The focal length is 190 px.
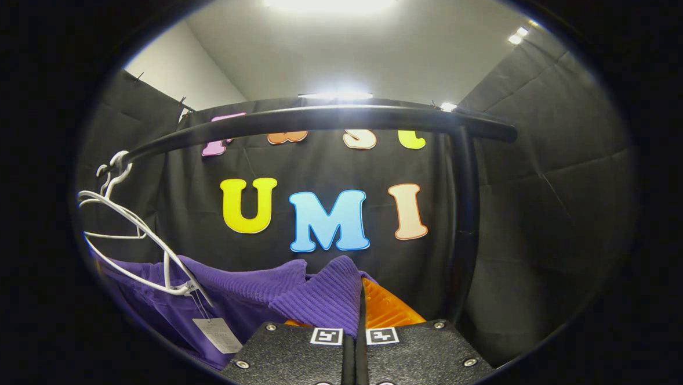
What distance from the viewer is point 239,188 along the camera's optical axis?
3.283ft

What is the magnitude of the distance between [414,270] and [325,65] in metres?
3.318

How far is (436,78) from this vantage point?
246.1cm

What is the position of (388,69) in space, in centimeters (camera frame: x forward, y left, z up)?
(246.0, -74.6, 235.8)

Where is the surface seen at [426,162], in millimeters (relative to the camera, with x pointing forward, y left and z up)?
(1175, -581, 232)

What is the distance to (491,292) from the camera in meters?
0.491

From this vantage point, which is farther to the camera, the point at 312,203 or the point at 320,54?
the point at 320,54

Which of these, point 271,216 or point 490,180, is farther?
point 271,216

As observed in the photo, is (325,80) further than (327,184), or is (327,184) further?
(325,80)

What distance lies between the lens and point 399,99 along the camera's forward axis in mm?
3365

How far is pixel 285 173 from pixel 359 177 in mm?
440

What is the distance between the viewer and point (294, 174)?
42.36 inches

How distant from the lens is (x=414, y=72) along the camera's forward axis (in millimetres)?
2407

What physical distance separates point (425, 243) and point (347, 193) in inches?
22.76

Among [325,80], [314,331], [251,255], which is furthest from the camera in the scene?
[325,80]

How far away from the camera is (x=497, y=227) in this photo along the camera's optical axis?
588 mm

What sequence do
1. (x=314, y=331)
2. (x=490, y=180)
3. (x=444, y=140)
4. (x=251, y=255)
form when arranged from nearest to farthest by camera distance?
(x=314, y=331) < (x=490, y=180) < (x=251, y=255) < (x=444, y=140)

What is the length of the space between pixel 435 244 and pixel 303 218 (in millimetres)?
785

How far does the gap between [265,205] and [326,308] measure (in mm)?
999

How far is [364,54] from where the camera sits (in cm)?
210.0

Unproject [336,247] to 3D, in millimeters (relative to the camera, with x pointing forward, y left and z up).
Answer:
(949, 29, -329)

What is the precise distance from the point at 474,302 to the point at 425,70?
11.535 ft

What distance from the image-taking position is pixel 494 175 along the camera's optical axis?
2.107 feet
